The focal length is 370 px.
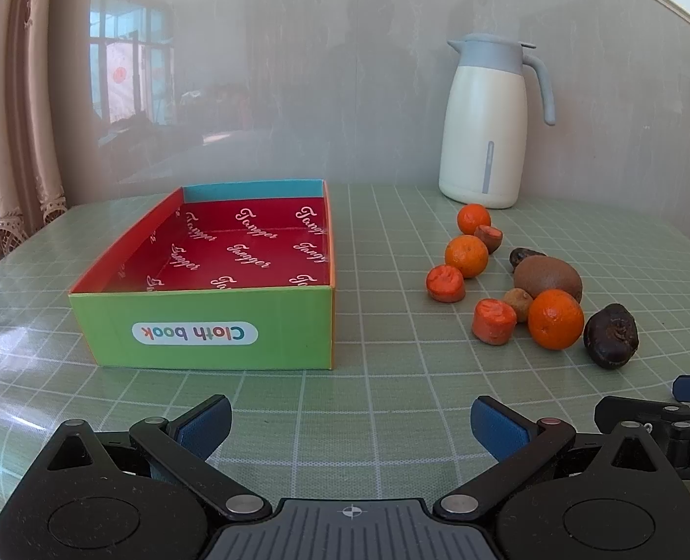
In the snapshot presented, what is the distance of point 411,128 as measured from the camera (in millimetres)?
570

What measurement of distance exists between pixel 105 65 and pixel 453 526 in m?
0.783

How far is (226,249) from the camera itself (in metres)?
0.357

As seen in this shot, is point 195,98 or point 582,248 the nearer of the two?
point 582,248

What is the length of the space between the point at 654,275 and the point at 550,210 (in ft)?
0.698

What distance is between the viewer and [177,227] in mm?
362

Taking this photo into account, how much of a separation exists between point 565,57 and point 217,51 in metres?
0.606

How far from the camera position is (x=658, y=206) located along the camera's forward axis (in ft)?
1.956

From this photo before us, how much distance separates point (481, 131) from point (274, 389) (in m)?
0.436

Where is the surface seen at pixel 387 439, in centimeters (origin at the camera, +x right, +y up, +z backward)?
(2.1, -7.7, -16.5)

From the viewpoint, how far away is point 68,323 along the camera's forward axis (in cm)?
24.2

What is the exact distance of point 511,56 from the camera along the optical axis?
15.89 inches

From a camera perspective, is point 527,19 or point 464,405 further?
point 527,19

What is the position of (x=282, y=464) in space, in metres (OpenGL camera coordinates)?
(-0.029, -0.085, -0.152)

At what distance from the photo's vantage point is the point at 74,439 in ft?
0.228

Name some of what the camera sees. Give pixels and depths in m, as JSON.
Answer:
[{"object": "grey lid", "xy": [489, 53], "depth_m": 0.406}, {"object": "brown kiwi", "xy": [548, 277], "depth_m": 0.246}]

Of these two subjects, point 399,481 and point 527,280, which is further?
point 527,280

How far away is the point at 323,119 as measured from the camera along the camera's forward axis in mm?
564
